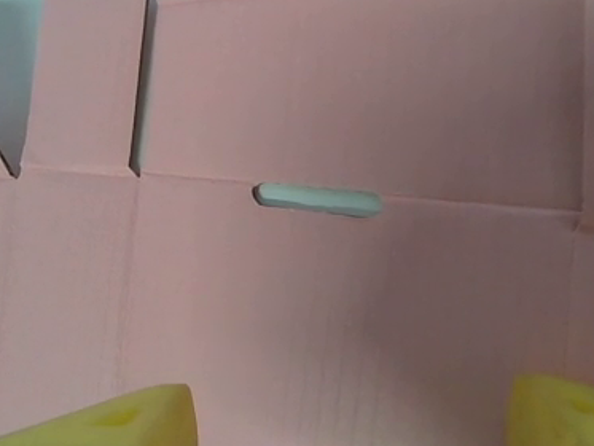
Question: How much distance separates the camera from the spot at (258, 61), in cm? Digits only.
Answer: 12.3

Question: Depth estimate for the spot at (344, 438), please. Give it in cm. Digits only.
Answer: 11.0

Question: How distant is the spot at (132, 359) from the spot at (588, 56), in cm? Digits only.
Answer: 11.0

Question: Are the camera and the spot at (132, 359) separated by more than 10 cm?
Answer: yes

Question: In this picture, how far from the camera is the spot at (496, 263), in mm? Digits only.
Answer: 94

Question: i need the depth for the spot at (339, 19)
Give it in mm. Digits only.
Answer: 112

